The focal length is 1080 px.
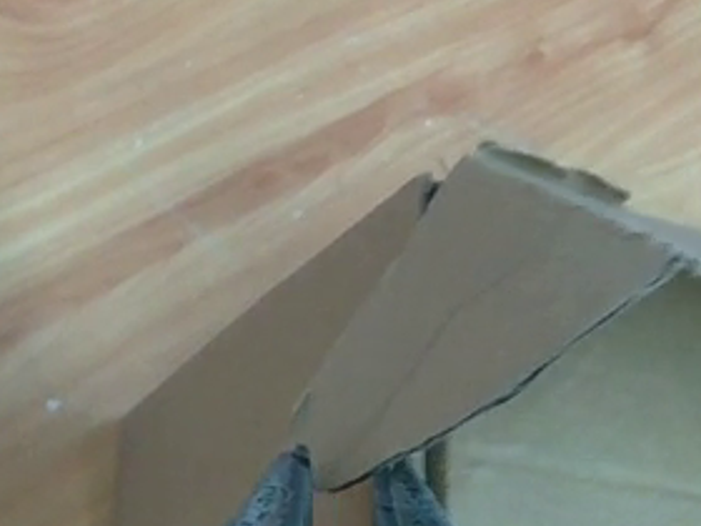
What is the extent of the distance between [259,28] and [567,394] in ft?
0.757

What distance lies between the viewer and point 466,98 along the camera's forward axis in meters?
0.413

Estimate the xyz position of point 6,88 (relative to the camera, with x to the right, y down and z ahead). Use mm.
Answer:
(-105, -53, 334)

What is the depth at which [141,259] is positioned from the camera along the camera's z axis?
33.5cm

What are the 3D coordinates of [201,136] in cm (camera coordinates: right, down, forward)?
(-4.9, -4.1, 35.8)

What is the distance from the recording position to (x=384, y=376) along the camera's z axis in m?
0.153

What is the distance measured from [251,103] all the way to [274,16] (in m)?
0.036

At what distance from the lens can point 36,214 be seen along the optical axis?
0.325 meters

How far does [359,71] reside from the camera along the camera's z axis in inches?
15.54

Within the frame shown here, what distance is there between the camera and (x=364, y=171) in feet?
1.253

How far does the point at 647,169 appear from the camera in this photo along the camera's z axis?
44.3cm

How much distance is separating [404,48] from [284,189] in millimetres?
80

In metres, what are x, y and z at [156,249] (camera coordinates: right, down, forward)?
(-0.060, -0.004, 0.338)

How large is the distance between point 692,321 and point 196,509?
11.5cm

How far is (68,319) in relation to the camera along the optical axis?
31.9cm

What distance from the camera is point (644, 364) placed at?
0.639ft

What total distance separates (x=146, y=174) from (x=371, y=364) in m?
0.204

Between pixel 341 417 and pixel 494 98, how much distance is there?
0.283 metres
